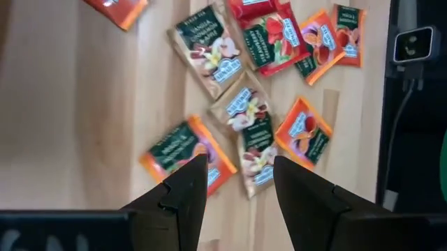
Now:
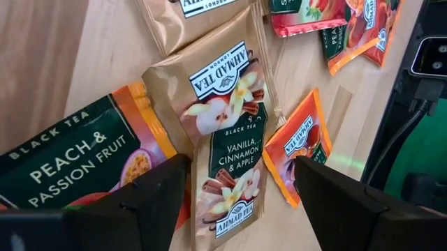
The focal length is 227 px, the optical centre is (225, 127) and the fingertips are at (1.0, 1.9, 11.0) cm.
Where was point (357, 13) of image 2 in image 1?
[318, 45]
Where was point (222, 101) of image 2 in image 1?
[242, 115]
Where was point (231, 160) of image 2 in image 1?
[255, 142]
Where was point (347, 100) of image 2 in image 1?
[335, 96]
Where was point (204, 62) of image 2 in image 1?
[229, 100]
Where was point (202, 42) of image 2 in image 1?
[227, 93]
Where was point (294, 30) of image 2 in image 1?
[274, 70]
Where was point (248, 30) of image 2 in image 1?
[247, 80]
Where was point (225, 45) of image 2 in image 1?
[237, 91]
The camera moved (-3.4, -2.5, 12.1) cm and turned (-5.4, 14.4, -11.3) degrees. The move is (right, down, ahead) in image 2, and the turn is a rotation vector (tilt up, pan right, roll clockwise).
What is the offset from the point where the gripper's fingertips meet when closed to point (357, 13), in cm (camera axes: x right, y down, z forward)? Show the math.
Match in image 1: (318, 45)
Lens distortion: small
Without the rotation = (318, 45) rotated by (5.4, -14.4, 11.3) degrees = (274, 41)
Parallax in x = 274 − 357 = -83 px
Pixels from centre = 274 − 225 = 49 px
Depth = (focal length × move right − pixels from centre × move ahead) / parallax = (227 × (-3.4) − 49 × 12.1) / (-83) = (-771.8 − 592.9) / (-83) = -1364.7 / (-83) = 16.4 cm
Right of the camera ≈ 9.7 cm
Down from the camera ≈ -8.4 cm
Offset = (right, down, depth) − fingertips = (9.7, -8.4, 16.4) − (1.0, 1.9, 11.0) = (8.7, -10.3, 5.4) cm
Between the fingers? no
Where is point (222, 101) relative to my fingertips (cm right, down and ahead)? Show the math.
Match in image 1: (242, 115)
Lens distortion: small
Without the rotation = (242, 115) rotated by (5.4, -14.4, 11.3) degrees = (189, 91)
Parallax in x = 189 − 222 = -33 px
Pixels from centre = 189 − 225 = -36 px
Depth = (focal length × move right − pixels from centre × move ahead) / parallax = (227 × (-3.4) − (-36) × 12.1) / (-33) = (-771.8 − (-435.6)) / (-33) = -336.2 / (-33) = 10.2 cm
Right of the camera = (x − centre x) × depth / focal length = (222 − 225) × 10.2 / 227 = -0.1 cm
Down from the camera = (y − centre y) × depth / focal length = (101 − 127) × 10.2 / 227 = -1.2 cm
Offset = (right, down, depth) − fingertips = (-0.1, -1.2, 10.2) − (1.0, 1.9, 11.0) = (-1.1, -3.1, -0.8) cm
Between the fingers? no
